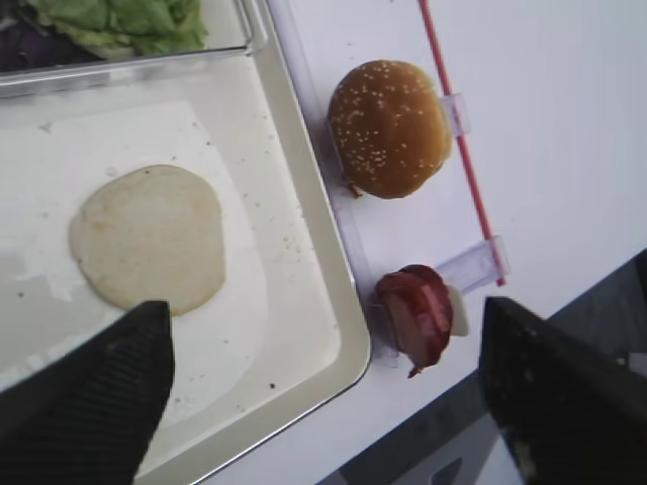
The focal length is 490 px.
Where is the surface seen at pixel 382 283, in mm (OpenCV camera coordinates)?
(42, 47, 360)

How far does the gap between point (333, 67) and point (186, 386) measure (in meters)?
0.25

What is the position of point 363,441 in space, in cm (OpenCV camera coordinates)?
(2.9, 16.6, 37.3)

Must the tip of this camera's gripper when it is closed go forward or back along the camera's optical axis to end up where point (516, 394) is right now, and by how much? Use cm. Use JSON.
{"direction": "back", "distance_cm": 1.8}

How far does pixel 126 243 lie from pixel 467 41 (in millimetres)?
361

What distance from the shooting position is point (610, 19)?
62.8 cm

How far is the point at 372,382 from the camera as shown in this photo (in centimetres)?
38.1

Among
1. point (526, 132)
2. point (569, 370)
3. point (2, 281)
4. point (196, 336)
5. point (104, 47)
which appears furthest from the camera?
point (526, 132)

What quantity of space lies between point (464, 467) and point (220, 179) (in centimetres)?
33.0

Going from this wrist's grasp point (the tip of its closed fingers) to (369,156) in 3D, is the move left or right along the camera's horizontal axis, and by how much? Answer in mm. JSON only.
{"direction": "right", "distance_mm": 28}

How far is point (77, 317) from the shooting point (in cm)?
27.3

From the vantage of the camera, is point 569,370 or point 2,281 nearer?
point 569,370

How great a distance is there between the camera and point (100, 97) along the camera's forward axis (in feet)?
0.95

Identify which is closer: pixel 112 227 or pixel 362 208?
pixel 112 227

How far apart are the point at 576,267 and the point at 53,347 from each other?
1.646 ft

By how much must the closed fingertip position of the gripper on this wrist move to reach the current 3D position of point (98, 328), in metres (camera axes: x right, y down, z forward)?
(-0.127, 0.033, 0.158)

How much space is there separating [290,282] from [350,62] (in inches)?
7.11

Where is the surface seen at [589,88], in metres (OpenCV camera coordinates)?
(0.312, -0.154, 0.589)

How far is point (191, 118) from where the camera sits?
0.32m

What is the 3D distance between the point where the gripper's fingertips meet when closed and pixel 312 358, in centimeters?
24.2

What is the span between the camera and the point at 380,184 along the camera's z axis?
32.7cm

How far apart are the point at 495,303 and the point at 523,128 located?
0.45m

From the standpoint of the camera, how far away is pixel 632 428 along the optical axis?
0.07 metres

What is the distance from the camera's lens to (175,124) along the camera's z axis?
312 millimetres

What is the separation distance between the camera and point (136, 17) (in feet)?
0.92

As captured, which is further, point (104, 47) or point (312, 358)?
point (312, 358)

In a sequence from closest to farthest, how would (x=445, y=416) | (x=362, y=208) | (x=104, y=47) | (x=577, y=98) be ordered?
(x=104, y=47), (x=362, y=208), (x=445, y=416), (x=577, y=98)
